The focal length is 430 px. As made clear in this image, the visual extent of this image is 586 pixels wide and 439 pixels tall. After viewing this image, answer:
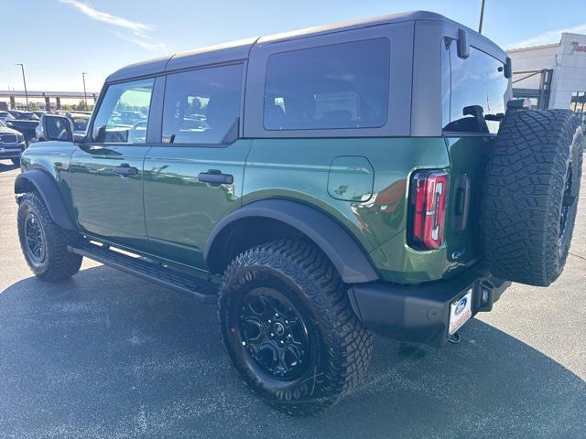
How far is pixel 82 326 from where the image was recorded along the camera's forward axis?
11.2 ft

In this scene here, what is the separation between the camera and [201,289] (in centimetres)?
290

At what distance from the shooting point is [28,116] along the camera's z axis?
26.1 metres

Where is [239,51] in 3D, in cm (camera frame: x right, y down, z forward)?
(-33, -104, 265)

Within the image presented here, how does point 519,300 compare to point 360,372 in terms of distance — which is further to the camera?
point 519,300

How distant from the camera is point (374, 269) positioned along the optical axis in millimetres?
2059

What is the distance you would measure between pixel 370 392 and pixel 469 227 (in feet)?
3.80

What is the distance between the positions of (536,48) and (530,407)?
30.0 m

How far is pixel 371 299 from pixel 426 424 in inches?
32.8

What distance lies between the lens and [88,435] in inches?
86.7

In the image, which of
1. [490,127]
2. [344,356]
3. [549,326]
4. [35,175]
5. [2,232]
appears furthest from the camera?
[2,232]

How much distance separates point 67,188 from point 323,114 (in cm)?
283

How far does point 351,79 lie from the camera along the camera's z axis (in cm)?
214

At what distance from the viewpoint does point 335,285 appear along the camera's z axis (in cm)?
216

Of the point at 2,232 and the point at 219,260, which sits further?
the point at 2,232

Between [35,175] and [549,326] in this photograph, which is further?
[35,175]

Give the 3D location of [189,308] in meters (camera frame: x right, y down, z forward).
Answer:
(-0.91, 0.79, 3.77)

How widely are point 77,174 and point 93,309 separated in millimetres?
1199

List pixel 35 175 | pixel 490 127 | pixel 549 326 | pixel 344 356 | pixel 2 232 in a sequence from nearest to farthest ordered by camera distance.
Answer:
pixel 344 356 → pixel 490 127 → pixel 549 326 → pixel 35 175 → pixel 2 232

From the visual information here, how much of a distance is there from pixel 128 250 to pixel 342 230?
7.33 feet

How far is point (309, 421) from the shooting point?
2334mm

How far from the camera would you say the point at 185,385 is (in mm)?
2633

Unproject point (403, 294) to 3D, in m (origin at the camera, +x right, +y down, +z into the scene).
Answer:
(0.51, 0.35, 1.98)
